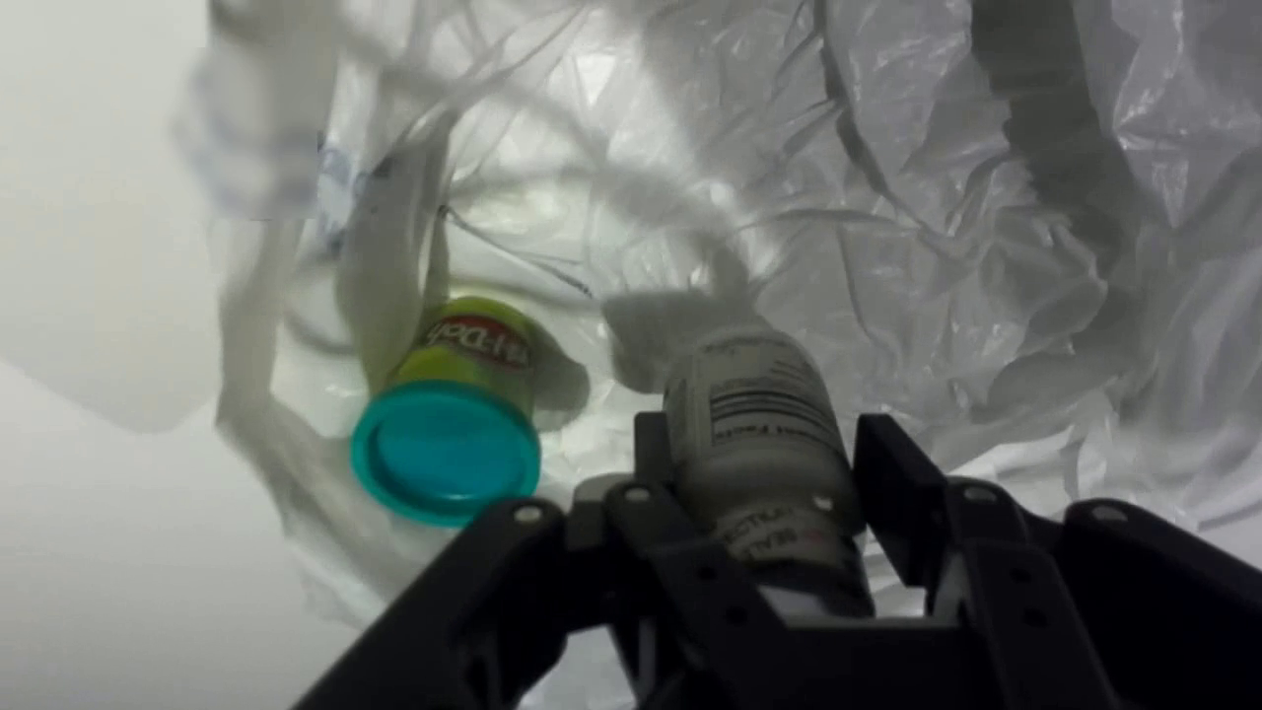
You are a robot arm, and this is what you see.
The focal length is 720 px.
Could you tell me the width of the teal-lidded cup? Round it. Say it as you would aloud. four centimetres
What's the camera depth reading for the small white bottle? Round it. Say it as you would aloud. fifteen centimetres
Quick question, how long is the teal-lidded cup? Round it. Say it as you would aloud. six centimetres
